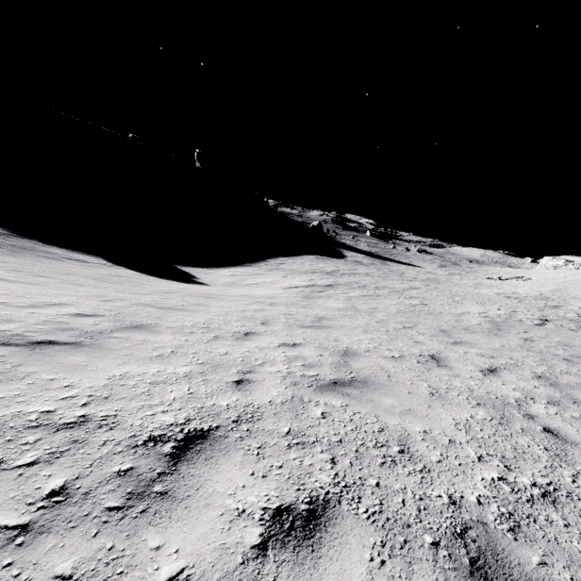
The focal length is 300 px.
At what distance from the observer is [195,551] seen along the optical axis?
5.38 ft

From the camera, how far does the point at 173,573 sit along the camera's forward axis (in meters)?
1.51

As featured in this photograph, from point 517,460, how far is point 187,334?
208 inches

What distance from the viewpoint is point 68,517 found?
67.2 inches

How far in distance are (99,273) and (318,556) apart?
1629 centimetres

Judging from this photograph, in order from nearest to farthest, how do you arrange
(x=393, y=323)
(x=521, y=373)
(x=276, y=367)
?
(x=276, y=367), (x=521, y=373), (x=393, y=323)

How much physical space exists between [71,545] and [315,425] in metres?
2.07

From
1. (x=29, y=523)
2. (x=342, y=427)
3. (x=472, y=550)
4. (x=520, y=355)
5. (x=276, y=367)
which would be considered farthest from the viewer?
(x=520, y=355)

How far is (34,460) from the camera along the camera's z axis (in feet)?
6.74

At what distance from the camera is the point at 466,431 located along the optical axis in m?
3.53

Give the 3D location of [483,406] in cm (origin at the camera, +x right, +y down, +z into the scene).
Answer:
(282, 171, 437)

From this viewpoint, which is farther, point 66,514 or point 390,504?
point 390,504

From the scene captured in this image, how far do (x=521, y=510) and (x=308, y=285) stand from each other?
69.6 ft

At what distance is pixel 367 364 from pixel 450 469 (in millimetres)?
2631

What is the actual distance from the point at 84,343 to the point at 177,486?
3372mm

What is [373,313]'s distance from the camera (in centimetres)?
1285

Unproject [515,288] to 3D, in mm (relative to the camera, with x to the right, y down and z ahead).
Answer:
(25512, -223, 33977)

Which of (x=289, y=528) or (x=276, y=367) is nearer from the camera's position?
(x=289, y=528)

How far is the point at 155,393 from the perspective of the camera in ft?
10.6

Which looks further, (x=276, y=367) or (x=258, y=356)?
(x=258, y=356)

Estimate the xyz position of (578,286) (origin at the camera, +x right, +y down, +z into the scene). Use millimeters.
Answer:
(30095, -403, 31231)

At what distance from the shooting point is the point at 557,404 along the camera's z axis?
4928mm

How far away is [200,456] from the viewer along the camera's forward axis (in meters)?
2.36
